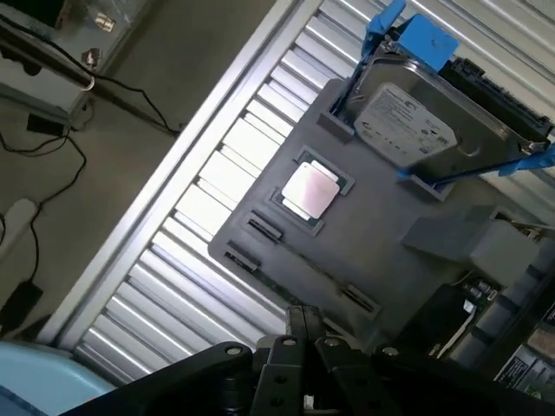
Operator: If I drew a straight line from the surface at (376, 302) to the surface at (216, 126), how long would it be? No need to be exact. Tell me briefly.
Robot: From the surface at (376, 302) to the surface at (216, 126) it is 228 mm.
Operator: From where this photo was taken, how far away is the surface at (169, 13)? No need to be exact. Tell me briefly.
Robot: In this image, the depth of the surface at (169, 13) is roughly 1176 mm.
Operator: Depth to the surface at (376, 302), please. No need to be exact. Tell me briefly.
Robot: Looking through the camera, the surface at (376, 302) is about 320 mm away.
